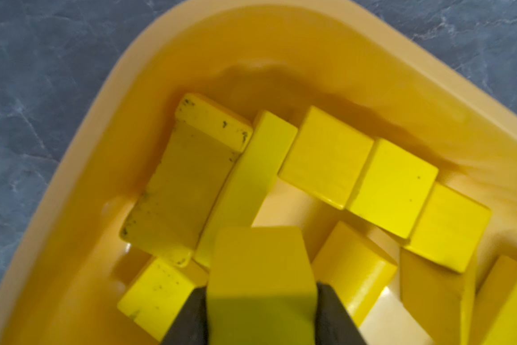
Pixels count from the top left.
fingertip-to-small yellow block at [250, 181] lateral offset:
left by 0.002 meters
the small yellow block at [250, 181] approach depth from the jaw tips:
0.033 meters
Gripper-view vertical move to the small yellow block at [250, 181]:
up
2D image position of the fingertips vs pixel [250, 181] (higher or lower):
lower
